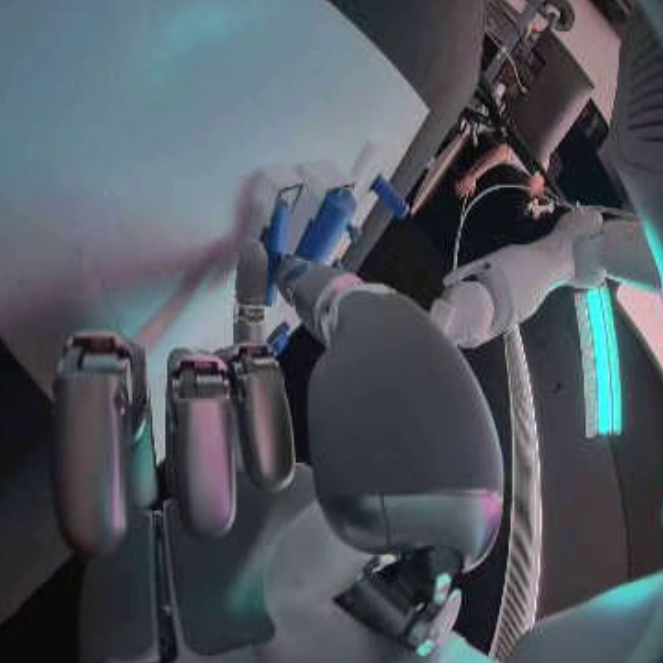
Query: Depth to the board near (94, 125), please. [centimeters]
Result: Roughly 3.1 centimeters.
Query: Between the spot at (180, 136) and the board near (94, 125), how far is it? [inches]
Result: ~1.1 inches
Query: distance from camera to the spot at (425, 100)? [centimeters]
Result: The camera is 21.3 centimeters from the spot at (425, 100).
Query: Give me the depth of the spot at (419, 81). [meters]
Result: The camera is 0.171 meters from the spot at (419, 81).
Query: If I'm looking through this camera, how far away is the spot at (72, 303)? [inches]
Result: Close to 2.0 inches.
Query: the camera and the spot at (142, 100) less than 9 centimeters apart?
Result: Yes.
